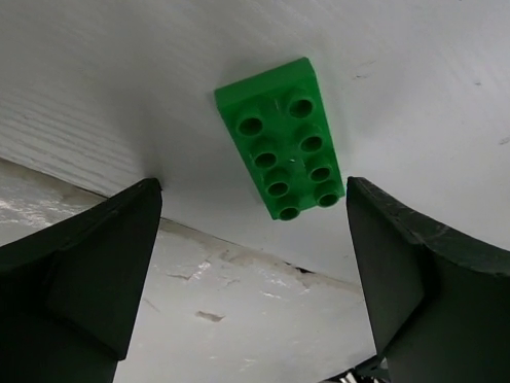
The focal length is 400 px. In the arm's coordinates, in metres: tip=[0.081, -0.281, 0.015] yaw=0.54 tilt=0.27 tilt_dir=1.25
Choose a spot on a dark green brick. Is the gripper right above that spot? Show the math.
Dark green brick: at (270, 110)
Spot straight below the gripper: (250, 185)
Gap right in the picture ≈ 0.006 m
Gap up in the picture ≈ 0.036 m
Picture right, in the arm's axes = (cos(yaw), sin(yaw)) = (cos(0.54), sin(0.54)) = (0.858, 0.514)
Picture up, in the arm's axes = (-sin(yaw), cos(yaw)) = (-0.514, 0.858)
Move = gap right × picture right + gap up × picture up = 0.006 × (0.858, 0.514) + 0.036 × (-0.514, 0.858) = (-0.013, 0.034) m
New position = tip + move = (0.081, -0.281) + (-0.013, 0.034) = (0.068, -0.247) m
Length of the move = √((-0.013)² + 0.034²) = 0.036 m
Lined up (within 0.02 m)? 0.036 ≥ 0.02, so no
